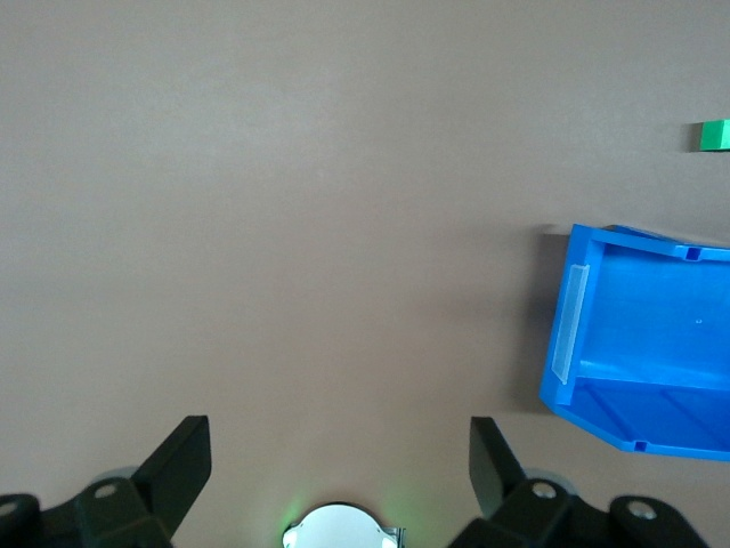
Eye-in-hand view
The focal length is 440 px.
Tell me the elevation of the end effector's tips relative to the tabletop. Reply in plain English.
I'd estimate 434 millimeters.
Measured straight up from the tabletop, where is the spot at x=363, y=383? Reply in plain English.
Its height is 0 millimeters.
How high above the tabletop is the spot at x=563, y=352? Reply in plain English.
It's 58 millimeters up.
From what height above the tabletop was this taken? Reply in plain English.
It's 579 millimeters up.
